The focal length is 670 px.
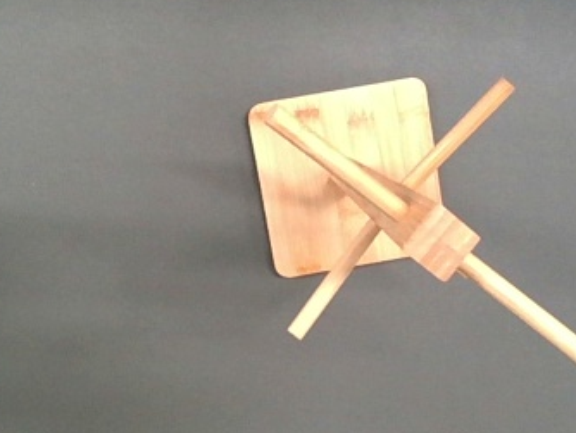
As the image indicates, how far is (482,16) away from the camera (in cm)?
59.7

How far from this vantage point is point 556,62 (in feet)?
1.980

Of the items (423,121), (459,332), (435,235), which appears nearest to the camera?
(435,235)

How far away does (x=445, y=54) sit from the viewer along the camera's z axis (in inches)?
23.63

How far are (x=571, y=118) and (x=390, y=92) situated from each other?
0.560 feet

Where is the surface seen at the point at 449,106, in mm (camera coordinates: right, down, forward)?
(146, -100, 606)

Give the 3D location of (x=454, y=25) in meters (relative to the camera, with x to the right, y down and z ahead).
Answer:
(0.148, -0.171, 0.597)

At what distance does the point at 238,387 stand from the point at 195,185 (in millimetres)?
196

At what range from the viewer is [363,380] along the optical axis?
63.5cm

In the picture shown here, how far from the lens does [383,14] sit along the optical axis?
0.595 meters

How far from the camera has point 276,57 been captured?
0.597 metres

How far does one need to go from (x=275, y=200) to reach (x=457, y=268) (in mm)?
305

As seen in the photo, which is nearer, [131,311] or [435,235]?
[435,235]

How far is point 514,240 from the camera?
0.622 meters

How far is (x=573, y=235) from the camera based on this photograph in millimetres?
623

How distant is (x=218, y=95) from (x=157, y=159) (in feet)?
0.260

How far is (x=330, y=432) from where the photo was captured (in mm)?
640

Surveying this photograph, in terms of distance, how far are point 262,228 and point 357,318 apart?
0.404ft

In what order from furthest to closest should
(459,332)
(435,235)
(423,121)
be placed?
(459,332)
(423,121)
(435,235)

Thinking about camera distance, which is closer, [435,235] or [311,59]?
[435,235]

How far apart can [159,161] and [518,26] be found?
0.344 meters

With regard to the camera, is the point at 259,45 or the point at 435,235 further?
the point at 259,45

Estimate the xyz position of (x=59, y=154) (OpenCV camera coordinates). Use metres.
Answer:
(-0.207, -0.056, 0.603)
